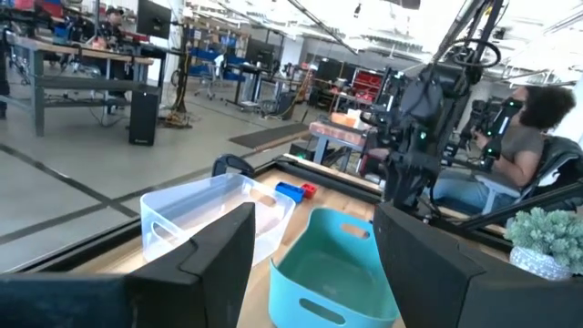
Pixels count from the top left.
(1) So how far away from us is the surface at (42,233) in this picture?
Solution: roughly 1.55 metres
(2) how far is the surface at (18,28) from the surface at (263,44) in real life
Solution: roughly 3.05 metres
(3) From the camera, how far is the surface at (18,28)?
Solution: roughly 2.86 metres
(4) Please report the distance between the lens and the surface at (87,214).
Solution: roughly 1.80 metres
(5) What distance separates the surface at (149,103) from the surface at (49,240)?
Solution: roughly 1.89 metres
